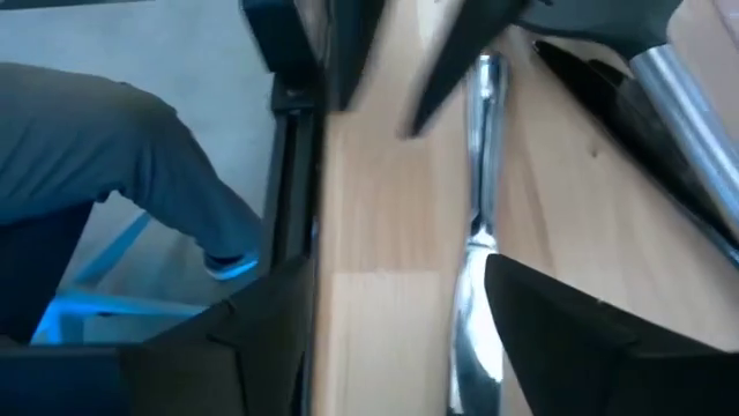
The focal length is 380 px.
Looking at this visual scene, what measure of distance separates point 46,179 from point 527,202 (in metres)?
0.600

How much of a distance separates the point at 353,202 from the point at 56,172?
529mm

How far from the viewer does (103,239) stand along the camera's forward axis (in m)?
1.047

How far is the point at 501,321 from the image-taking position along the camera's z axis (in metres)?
0.096

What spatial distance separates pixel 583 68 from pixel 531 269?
152 millimetres

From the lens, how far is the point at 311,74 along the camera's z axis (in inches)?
7.79

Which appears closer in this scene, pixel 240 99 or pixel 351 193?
pixel 351 193

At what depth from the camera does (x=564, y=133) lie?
0.180 meters

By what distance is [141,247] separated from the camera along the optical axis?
1.034 metres

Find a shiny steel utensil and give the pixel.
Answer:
[476,277]

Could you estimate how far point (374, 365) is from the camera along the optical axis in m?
0.143

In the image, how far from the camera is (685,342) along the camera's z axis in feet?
0.198

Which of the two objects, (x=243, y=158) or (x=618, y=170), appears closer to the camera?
(x=618, y=170)

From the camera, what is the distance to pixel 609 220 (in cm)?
16.0

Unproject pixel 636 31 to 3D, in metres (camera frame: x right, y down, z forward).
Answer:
(0.111, -0.072, 0.154)

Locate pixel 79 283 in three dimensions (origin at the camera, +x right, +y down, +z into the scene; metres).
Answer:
(-0.734, 0.198, 0.943)

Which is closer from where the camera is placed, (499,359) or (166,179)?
(499,359)

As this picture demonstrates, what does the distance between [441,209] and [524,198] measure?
0.038 m
